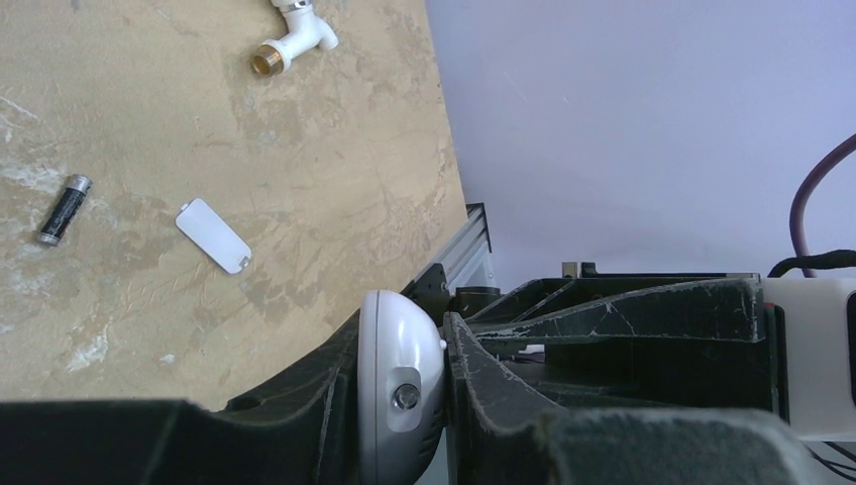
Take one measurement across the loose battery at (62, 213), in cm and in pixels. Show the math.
Physical span: about 4.2 cm
Edge pixels: (46, 243), (84, 175)
Span in the image = sqrt((84 - 46)^2 + (243 - 175)^2) = 78 px
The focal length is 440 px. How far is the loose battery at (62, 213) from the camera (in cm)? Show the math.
Distance from the camera = focal length * physical span / span in the image = 440 * 4.2 / 78 = 23.7 cm
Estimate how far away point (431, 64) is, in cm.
64.1
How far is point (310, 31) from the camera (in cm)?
38.7
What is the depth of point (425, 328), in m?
0.102
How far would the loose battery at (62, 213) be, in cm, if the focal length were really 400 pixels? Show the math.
Distance from the camera = focal length * physical span / span in the image = 400 * 4.2 / 78 = 21.5 cm
